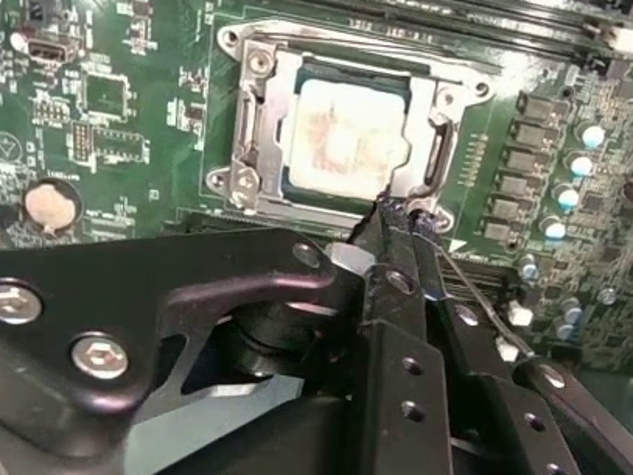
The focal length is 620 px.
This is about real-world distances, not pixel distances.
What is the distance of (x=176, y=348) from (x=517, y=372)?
0.06 metres

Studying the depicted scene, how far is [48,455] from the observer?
6.8 cm

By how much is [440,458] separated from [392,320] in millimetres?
35

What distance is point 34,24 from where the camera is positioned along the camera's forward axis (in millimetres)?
230

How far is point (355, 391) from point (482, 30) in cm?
17.3

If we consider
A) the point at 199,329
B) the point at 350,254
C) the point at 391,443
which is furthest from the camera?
the point at 350,254

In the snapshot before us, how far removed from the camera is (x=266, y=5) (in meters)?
0.22

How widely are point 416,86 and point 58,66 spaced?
0.13 metres

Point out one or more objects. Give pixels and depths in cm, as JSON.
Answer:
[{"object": "chip", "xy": [341, 140], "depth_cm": 23.5}]

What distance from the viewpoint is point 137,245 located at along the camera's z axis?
0.09m

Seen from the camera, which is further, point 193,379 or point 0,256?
point 193,379

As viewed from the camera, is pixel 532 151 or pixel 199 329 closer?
pixel 199 329

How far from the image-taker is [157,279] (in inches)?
3.42

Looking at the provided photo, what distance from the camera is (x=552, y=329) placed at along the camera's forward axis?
0.28 m

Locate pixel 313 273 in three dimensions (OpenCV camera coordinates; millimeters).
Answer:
(0, 6, 108)

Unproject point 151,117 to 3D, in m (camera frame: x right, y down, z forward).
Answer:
(-0.063, -0.046, 0.244)

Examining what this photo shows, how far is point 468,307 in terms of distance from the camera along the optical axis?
0.13 m

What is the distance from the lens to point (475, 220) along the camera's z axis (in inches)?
10.02
